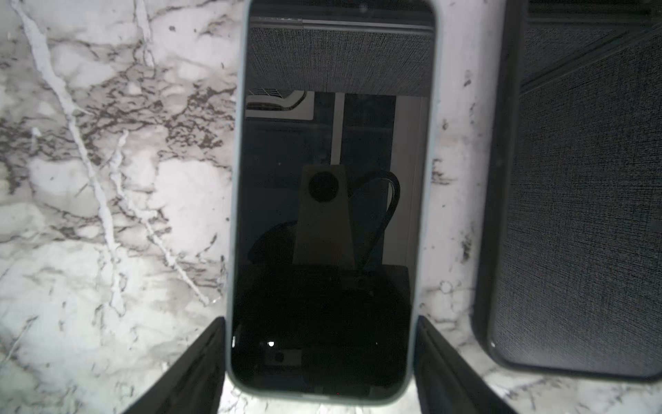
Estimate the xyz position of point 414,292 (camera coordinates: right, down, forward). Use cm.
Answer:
(3.6, 3.3, 8.9)

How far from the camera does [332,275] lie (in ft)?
0.293

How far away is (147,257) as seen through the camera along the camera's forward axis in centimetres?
10.3

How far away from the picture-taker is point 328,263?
89 mm

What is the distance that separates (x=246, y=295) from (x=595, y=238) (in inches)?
5.27

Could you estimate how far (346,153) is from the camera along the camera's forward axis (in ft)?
0.294

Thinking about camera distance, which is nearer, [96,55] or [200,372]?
[200,372]

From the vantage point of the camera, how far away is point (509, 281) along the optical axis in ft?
0.291

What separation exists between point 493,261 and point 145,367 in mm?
155

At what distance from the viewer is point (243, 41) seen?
0.292 ft

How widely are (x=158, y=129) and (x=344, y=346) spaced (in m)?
0.115

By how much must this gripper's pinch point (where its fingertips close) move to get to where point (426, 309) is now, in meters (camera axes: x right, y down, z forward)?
(0.046, -0.006, 0.005)

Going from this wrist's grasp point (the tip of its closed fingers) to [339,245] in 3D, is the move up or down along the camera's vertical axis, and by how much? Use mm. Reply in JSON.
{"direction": "up", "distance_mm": 34}

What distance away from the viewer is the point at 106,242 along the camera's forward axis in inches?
4.08

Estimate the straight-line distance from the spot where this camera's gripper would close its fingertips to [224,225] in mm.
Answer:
58

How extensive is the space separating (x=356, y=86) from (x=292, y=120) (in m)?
0.028

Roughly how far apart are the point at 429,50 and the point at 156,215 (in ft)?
0.423

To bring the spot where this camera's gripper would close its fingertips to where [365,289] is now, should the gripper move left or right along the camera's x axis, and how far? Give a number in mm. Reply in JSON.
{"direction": "right", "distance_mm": 18}

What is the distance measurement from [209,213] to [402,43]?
10.1 cm

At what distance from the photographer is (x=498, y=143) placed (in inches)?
3.56

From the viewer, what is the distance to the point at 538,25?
0.276 feet

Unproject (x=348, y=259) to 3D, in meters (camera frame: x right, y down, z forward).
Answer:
(0.010, 0.022, 0.089)

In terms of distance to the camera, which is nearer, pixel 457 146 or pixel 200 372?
pixel 200 372

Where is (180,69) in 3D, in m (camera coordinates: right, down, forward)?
(-0.061, -0.053, 0.100)
